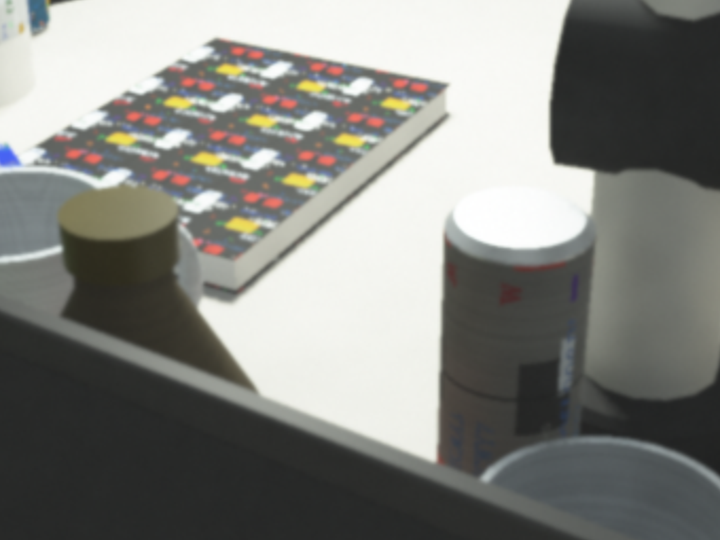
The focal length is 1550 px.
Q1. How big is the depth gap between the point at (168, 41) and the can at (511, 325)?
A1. About 0.525 m further away.

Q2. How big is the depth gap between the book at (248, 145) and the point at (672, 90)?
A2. About 0.317 m further away.

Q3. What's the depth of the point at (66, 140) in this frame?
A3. I'd estimate 0.869 m.

